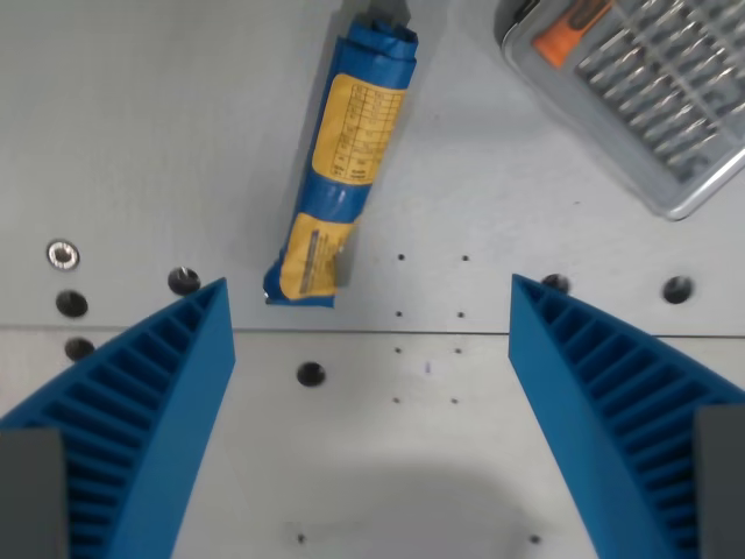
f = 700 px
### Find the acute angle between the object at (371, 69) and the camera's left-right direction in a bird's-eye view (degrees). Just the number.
72

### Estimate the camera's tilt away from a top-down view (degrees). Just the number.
26

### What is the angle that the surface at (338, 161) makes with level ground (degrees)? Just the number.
14

